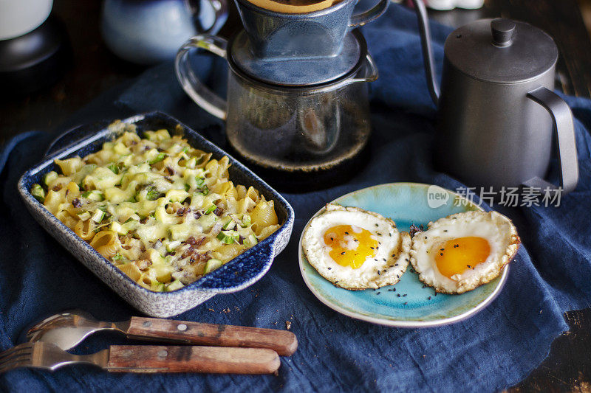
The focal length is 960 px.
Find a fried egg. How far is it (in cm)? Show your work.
Pixel: (463, 251)
Opposite edges: (414, 267), (516, 233)
Span in the image = √((516 − 414)² + (267 − 233)²) = 108 px
True span ≈ 9.8 cm
Depth = focal length × true span / span in the image = 960 × 9.8 / 108 = 87.1 cm
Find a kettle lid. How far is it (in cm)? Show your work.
Pixel: (501, 51)
Opposite edges: (445, 46), (557, 54)
Span in the image = √((557 − 445)² + (54 − 46)²) = 112 px
True span ≈ 10.4 cm
Depth = focal length × true span / span in the image = 960 × 10.4 / 112 = 89.1 cm
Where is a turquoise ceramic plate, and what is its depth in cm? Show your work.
Pixel: (410, 284)
Opposite edges: (401, 326), (407, 183)
Span in the image = √((407 − 401)² + (326 − 183)²) = 143 px
True span ≈ 12.8 cm
Depth = focal length × true span / span in the image = 960 × 12.8 / 143 = 85.9 cm
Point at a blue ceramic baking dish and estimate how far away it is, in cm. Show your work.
Pixel: (111, 273)
Opposite edges: (34, 167), (267, 269)
Span in the image = √((267 − 34)² + (269 − 167)²) = 254 px
True span ≈ 22.4 cm
Depth = focal length × true span / span in the image = 960 × 22.4 / 254 = 84.7 cm
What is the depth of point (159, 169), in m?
0.937
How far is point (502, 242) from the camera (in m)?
0.872
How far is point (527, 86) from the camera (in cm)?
87.3
